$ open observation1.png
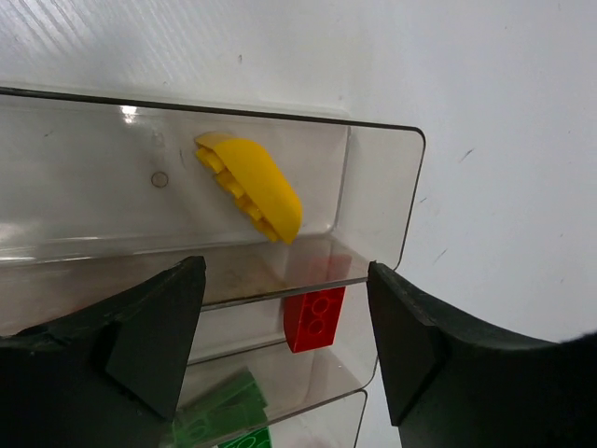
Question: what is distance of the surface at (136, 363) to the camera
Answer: roughly 9.0 centimetres

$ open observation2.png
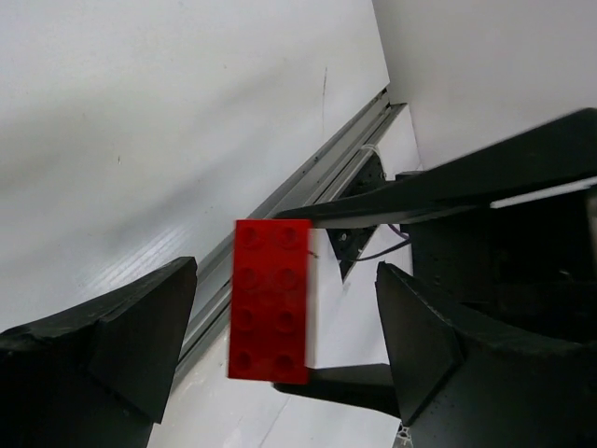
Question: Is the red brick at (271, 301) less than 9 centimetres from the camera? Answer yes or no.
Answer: no

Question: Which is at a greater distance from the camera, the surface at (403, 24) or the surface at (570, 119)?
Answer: the surface at (403, 24)

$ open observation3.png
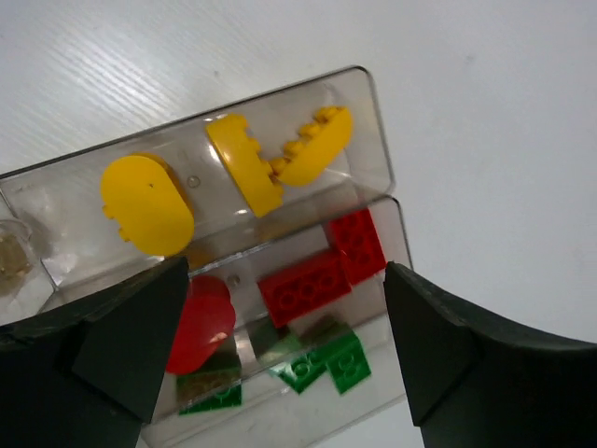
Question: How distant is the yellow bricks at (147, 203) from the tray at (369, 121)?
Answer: roughly 16.9 centimetres

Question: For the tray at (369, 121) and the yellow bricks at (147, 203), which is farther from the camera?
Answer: the tray

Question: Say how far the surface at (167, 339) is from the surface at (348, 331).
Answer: roughly 17.6 centimetres

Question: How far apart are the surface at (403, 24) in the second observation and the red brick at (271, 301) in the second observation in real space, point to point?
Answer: roughly 68.3 centimetres

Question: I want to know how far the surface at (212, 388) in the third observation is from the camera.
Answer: roughly 24.3 centimetres

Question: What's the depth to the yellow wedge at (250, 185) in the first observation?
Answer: roughly 17.0 centimetres

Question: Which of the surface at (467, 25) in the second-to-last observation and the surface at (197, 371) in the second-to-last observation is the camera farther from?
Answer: the surface at (467, 25) in the second-to-last observation

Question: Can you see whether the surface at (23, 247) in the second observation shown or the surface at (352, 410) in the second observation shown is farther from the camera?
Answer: the surface at (352, 410) in the second observation shown

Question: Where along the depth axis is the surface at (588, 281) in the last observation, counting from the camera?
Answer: roughly 39.3 centimetres

